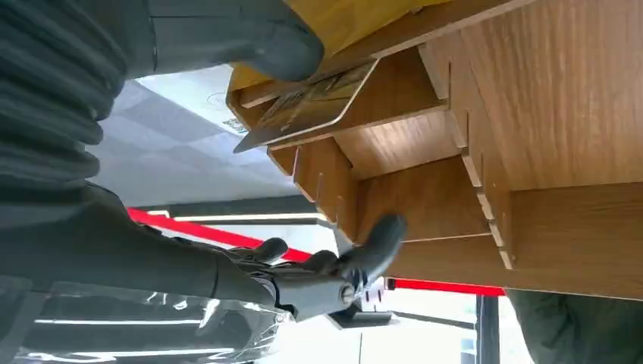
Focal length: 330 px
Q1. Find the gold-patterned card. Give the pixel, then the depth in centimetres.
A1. x=303, y=106, 12.5cm

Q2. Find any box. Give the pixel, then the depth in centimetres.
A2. x=531, y=114, 16.1cm

